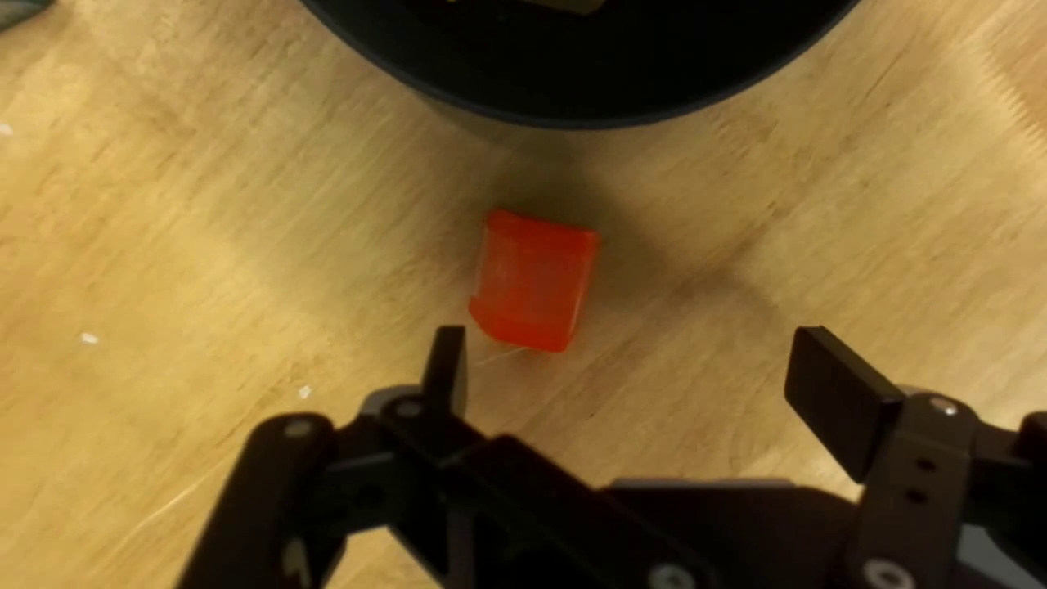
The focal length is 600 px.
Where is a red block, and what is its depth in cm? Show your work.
Location: (540, 252)
Edges: (517, 344), (545, 221)
Size in pixels = √((545 - 517)² + (344 - 221)²) = 126 px
True size ≈ 3.9 cm
Distance from the camera = focal length × true size / size in pixels = 600 × 3.9 / 126 = 18.6 cm
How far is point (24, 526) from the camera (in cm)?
23.0
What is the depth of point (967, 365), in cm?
23.3
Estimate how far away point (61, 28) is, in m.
0.189
